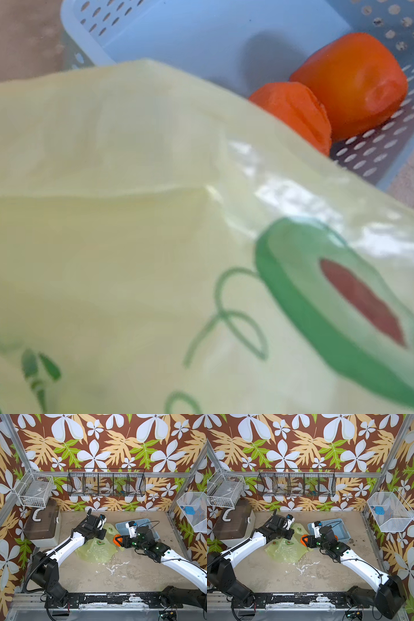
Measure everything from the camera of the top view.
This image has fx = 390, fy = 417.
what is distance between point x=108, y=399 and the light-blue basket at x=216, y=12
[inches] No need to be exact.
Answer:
Approximately 14 in.
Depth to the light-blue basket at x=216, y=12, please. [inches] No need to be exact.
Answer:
Roughly 15 in from the viewpoint.
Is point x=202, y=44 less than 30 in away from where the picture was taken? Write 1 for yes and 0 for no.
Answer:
1
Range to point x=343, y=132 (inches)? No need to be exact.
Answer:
Its depth is about 14 in.
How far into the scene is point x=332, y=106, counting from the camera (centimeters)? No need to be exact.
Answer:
About 33 cm from the camera.
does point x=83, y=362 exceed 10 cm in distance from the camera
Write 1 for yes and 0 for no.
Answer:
0
